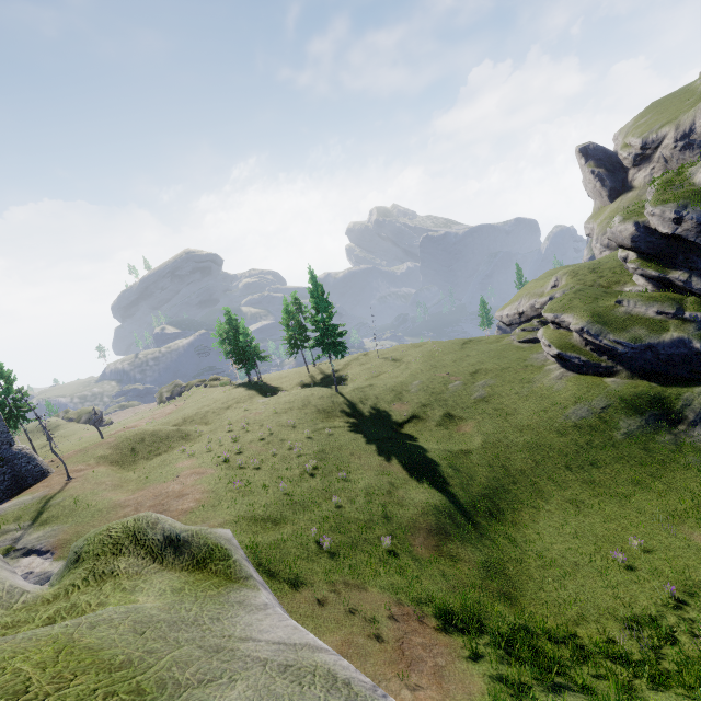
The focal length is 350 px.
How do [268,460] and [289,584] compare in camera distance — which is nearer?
[289,584]

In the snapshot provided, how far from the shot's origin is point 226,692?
72.2 inches

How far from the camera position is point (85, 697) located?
1.56 metres

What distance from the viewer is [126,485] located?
1067 inches

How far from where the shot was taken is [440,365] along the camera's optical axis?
149 ft

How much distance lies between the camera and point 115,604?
2.64 meters

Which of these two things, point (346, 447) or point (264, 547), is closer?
point (264, 547)

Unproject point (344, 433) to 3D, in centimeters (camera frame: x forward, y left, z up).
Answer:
(3347, 58, -790)

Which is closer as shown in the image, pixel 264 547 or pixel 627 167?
pixel 264 547

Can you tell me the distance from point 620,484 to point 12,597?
95.6 feet

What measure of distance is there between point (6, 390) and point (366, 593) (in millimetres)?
48614

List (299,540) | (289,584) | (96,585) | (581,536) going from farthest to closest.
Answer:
(581,536) → (299,540) → (289,584) → (96,585)

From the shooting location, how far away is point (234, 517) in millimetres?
19156

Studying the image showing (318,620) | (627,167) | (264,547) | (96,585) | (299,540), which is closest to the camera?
(96,585)

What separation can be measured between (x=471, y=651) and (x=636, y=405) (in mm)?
23110

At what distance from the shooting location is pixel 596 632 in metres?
15.0

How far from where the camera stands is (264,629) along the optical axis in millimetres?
2682

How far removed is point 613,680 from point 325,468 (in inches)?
751

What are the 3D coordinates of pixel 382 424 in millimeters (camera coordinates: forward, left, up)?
(34500, -3180, -7277)

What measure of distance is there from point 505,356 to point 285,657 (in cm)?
4393

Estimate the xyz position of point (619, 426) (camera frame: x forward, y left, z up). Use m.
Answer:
(26.03, -19.97, -5.65)

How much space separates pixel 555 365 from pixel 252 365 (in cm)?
4147

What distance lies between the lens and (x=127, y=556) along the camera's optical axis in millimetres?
3422
